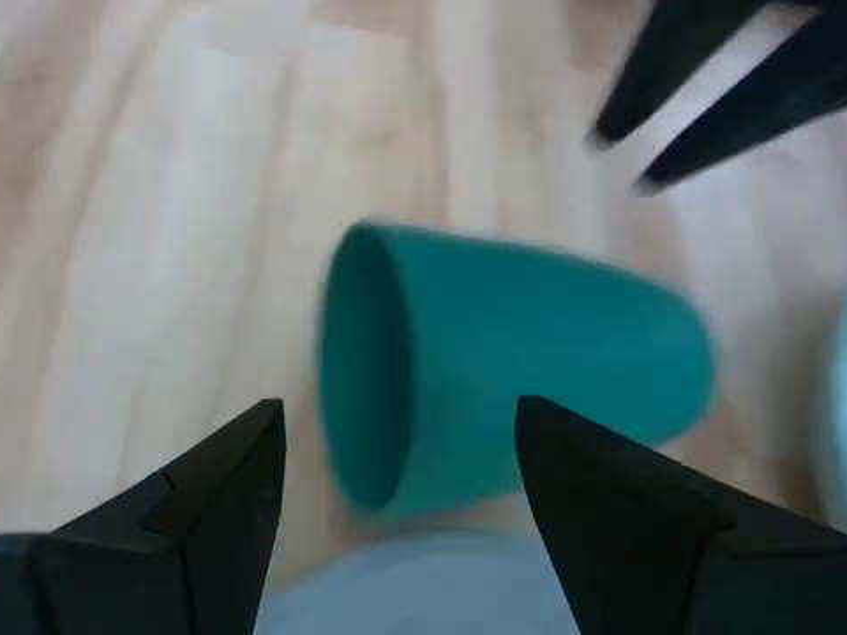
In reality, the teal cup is 66 mm wide.
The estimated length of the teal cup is 108 mm.
